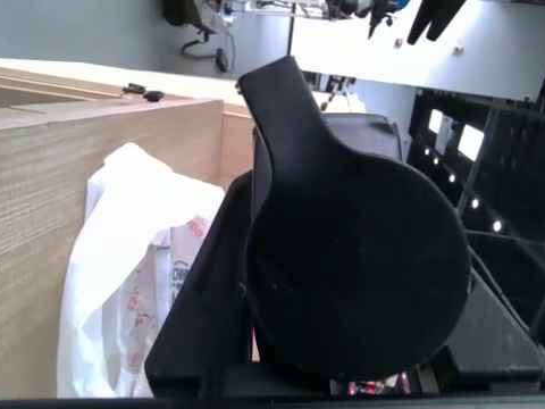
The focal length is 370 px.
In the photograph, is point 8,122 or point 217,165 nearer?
point 8,122

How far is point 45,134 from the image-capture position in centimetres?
29.1

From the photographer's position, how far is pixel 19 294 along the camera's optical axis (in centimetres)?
29.5

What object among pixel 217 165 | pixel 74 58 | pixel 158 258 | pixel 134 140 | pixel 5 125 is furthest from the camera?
pixel 74 58

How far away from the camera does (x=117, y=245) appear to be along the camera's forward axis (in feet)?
1.005

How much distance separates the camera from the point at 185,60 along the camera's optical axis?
7.476 ft

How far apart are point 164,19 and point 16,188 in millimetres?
1932

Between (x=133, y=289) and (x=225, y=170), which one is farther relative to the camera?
(x=225, y=170)

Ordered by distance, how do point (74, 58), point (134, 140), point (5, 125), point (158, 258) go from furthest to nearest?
1. point (74, 58)
2. point (158, 258)
3. point (134, 140)
4. point (5, 125)

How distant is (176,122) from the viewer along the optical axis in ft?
1.704

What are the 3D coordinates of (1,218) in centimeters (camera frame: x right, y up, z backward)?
(-19.2, -1.0, -26.5)

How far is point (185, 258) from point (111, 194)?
0.646ft

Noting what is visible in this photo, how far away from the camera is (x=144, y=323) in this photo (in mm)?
491

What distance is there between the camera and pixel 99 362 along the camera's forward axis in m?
0.309

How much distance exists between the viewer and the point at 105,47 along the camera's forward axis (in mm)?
1512

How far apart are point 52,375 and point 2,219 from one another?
0.174 m

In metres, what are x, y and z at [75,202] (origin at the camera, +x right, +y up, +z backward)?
(-0.179, 0.002, -0.339)

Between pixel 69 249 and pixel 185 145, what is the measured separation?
266 mm

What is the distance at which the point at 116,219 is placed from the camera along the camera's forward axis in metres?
0.321

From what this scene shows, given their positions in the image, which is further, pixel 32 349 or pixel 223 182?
pixel 223 182

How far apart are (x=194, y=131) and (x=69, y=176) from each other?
0.947 ft

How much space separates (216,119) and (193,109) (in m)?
0.116

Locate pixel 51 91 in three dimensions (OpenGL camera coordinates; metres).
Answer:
(-0.445, 0.228, -0.751)
